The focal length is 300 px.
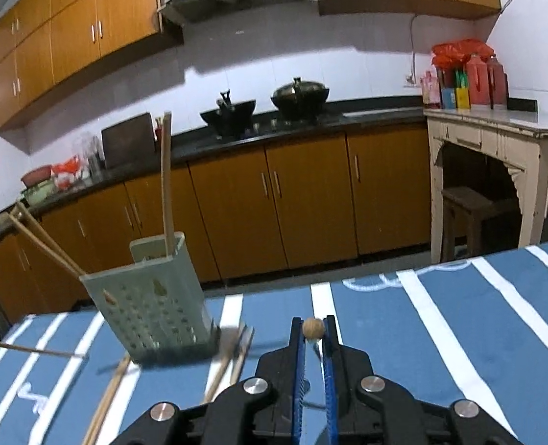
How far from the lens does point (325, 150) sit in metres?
1.375

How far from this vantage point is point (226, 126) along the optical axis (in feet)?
5.108

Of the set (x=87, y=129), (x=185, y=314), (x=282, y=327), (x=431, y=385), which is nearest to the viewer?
(x=431, y=385)

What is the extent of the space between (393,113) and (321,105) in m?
0.396

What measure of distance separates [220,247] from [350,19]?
1.643m

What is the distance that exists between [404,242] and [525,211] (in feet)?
3.034

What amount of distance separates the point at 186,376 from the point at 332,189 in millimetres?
1239

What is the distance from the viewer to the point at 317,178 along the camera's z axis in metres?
1.429

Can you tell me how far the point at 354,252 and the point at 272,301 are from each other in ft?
4.047

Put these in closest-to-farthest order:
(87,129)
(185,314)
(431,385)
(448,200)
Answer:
(431,385), (185,314), (448,200), (87,129)

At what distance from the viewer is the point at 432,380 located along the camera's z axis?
0.795 ft

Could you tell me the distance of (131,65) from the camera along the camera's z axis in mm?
1759

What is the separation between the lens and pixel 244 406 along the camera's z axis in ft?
0.209

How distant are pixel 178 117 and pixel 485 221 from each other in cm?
189.3

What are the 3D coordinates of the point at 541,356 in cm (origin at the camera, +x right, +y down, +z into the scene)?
(29.0, 14.3, 20.8)

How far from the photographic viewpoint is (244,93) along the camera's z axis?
1822 millimetres

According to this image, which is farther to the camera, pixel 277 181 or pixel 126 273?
pixel 277 181

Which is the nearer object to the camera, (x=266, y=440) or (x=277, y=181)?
(x=266, y=440)

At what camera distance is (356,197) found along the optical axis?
4.766 ft

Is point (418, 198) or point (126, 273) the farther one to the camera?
point (418, 198)

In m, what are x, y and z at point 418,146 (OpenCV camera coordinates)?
(0.695, -0.387, 1.328)

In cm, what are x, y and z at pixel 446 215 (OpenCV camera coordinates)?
(80.0, -4.8, 125.2)

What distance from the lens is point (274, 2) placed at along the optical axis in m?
1.563
